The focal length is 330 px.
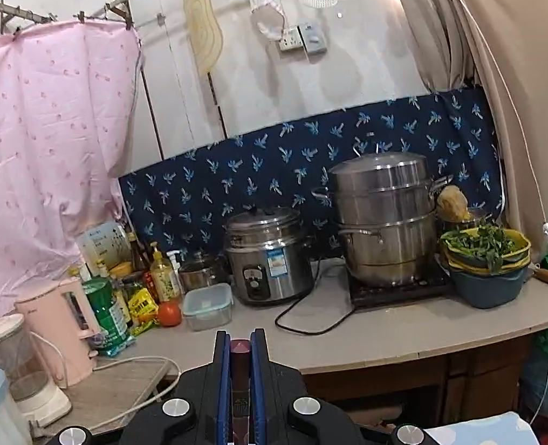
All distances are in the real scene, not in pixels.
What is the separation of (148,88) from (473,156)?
1278 millimetres

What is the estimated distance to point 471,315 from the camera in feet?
2.224

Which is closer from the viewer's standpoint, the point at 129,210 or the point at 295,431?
the point at 295,431

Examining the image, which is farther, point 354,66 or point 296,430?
point 354,66

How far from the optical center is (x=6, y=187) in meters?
0.712

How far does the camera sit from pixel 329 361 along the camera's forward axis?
0.648 meters

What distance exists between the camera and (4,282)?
663 millimetres

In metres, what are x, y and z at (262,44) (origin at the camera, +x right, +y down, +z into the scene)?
(-0.028, -0.705, 1.188)

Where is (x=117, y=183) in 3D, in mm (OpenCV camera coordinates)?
(-634, -172, 1264)

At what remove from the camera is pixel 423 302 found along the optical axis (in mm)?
791

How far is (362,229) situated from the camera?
2.648 ft

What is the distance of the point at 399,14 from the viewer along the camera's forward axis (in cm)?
108.9

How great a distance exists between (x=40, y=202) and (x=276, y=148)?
812mm

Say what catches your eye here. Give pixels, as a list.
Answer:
- dark brown chopstick (240,414)

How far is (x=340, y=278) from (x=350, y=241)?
0.253 m

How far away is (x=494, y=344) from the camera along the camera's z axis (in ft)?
2.231

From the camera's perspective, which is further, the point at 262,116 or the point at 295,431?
the point at 262,116

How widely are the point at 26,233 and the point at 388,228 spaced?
3.201 feet
